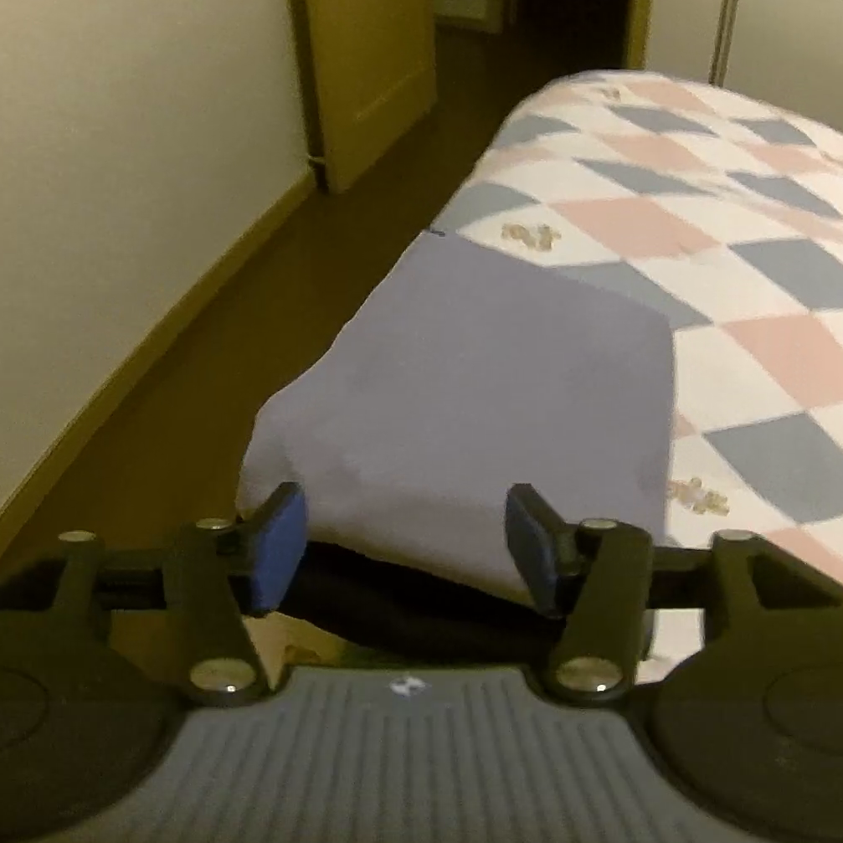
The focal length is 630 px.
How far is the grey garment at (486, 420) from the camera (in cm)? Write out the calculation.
True size ≈ 18.9 cm
Edges: (315, 365), (667, 479)
Size in pixels = √((667 - 315)² + (479 - 365)²) = 370 px
Distance = focal length · true size / size in pixels = 630 · 18.9 / 370 = 32.2 cm
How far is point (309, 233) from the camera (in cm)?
179.6
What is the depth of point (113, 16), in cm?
101.2
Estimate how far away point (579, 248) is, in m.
0.745
